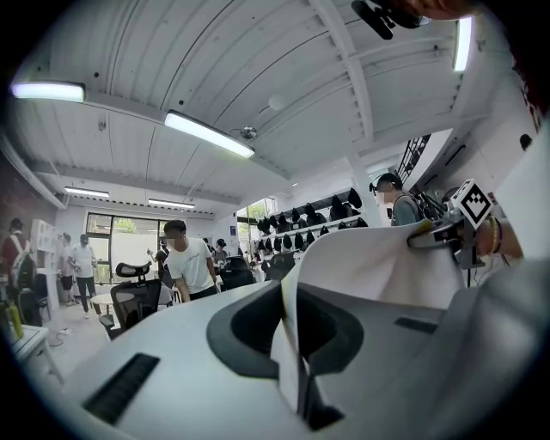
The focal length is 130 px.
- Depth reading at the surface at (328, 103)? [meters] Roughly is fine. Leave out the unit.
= 1.3
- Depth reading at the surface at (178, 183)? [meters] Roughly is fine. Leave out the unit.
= 2.5
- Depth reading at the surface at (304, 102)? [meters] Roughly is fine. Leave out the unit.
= 1.3
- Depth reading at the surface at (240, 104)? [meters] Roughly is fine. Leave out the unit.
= 1.2
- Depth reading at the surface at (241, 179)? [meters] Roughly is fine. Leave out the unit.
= 2.9
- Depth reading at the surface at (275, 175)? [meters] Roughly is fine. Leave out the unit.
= 2.7
